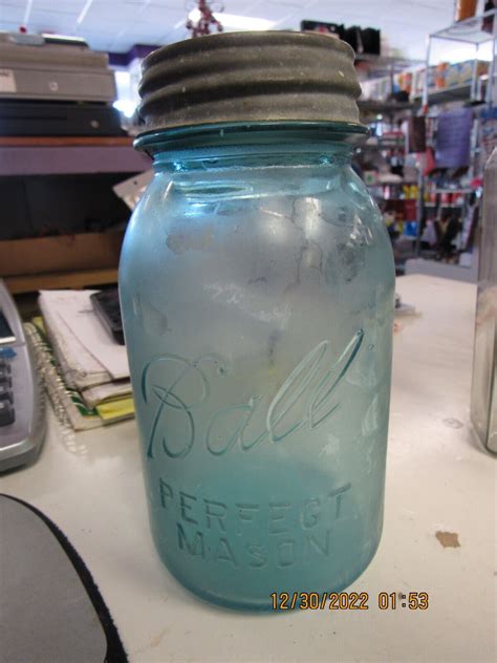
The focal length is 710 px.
### In the real world, how long is the zinc metal lid (m)?
0.072 m

### camera to the zinc metal lid distance pls
[m]
0.234 m

